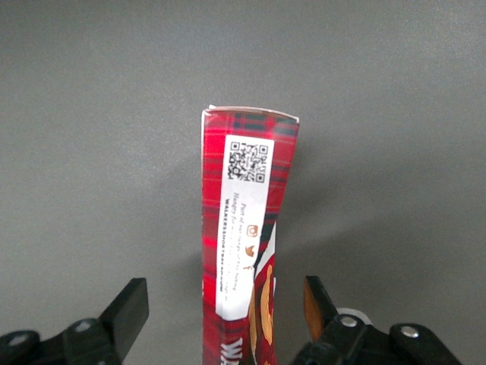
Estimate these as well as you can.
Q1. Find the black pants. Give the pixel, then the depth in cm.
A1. No black pants in this image

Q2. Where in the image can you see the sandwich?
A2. Not in frame

Q3. Find the box. Give the pixel, then the depth in cm.
A3. (247, 236), 12cm

